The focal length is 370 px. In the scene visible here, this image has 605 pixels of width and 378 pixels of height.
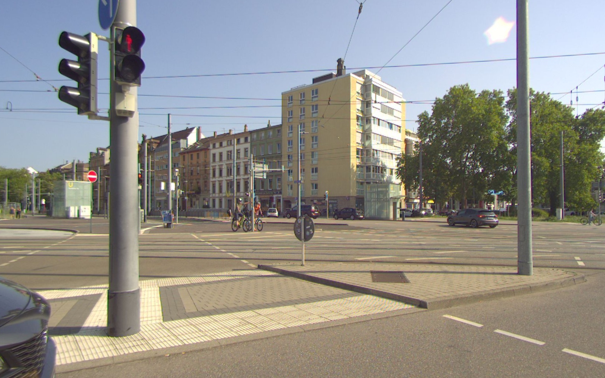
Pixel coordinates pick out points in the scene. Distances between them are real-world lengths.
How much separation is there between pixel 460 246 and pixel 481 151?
46677 millimetres

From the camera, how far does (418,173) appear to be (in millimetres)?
56188

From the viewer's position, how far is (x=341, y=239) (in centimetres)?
1552

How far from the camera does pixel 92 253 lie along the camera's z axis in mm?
10639

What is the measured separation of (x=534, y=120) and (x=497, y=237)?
154 feet

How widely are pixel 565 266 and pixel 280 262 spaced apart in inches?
264

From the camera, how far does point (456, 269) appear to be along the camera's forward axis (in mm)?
7603

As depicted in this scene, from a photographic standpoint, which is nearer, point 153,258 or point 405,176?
point 153,258

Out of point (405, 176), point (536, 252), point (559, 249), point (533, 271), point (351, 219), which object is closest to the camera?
point (533, 271)

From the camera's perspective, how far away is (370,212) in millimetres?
45854

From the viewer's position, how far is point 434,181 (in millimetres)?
54663

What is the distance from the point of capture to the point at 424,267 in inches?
304

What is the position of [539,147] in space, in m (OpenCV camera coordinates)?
(33.58, -5.66, 54.11)

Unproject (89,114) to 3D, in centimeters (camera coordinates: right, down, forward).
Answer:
(-228, -77, 393)

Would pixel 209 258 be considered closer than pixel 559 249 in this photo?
Yes

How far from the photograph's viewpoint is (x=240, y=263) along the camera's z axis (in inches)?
372

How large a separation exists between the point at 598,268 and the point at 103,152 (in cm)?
1034

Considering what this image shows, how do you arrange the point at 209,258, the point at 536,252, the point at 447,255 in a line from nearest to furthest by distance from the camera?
the point at 209,258, the point at 447,255, the point at 536,252

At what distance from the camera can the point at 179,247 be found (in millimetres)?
12137

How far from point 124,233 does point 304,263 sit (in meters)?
4.99

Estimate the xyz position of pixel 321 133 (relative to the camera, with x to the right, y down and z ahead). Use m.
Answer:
(3.23, -9.36, 65.52)

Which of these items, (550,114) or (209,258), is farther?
(550,114)

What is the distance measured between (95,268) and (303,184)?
59.7 metres
